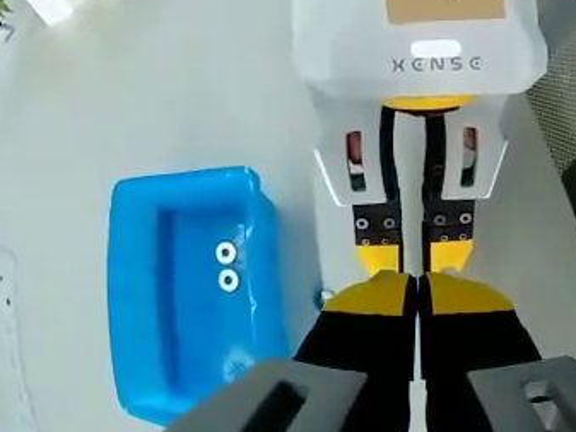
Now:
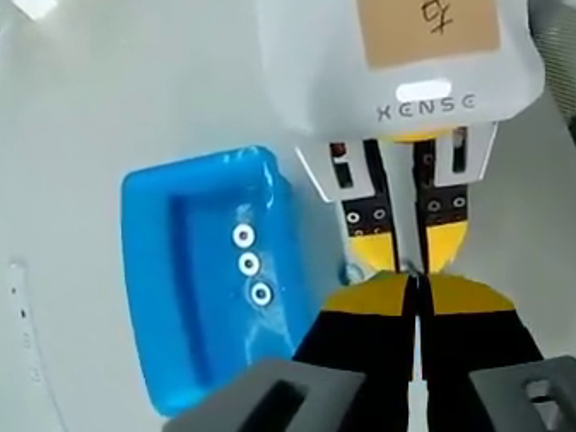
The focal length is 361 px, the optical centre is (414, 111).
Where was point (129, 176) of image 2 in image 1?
[120, 183]
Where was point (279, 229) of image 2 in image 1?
[260, 250]
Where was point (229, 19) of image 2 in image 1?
[234, 44]
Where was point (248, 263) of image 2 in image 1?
[228, 280]
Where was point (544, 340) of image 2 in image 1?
hidden
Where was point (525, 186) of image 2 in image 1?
[510, 226]
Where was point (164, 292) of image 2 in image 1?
[144, 298]
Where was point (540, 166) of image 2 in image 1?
[528, 206]
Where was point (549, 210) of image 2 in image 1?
[534, 251]
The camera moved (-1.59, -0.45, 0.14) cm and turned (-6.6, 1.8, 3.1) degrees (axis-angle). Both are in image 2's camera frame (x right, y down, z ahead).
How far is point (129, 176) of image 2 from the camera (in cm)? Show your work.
Match in image 1: (120, 183)
Lens distortion: too large to triangulate
Estimated depth ≈ 18.3 cm
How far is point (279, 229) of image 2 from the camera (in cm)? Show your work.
Match in image 1: (260, 250)
Lens distortion: too large to triangulate
Estimated depth ≈ 19.4 cm
